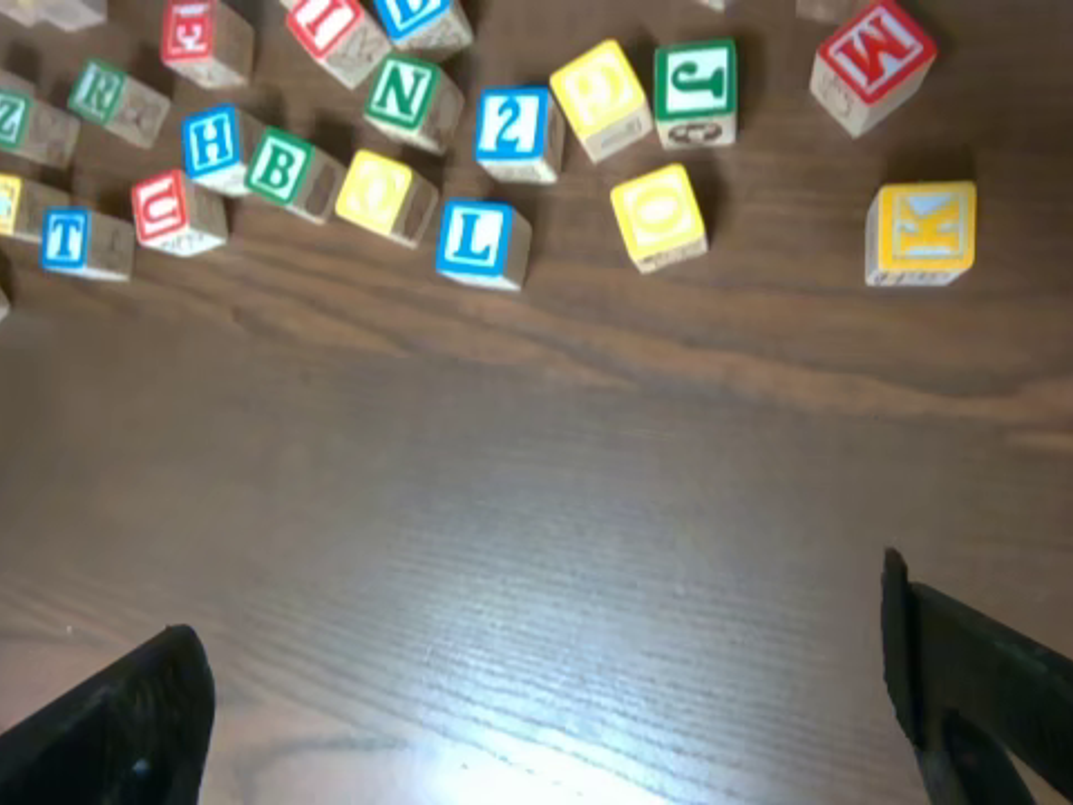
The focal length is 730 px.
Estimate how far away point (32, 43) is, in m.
0.416
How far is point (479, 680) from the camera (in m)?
0.323
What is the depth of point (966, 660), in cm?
7.8
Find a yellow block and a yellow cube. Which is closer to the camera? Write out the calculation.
Yellow block: at (597, 86), depth ≈ 28.4 cm
Yellow cube: at (924, 213), depth ≈ 24.9 cm
Depths: 24.9 < 28.4
Answer: yellow cube
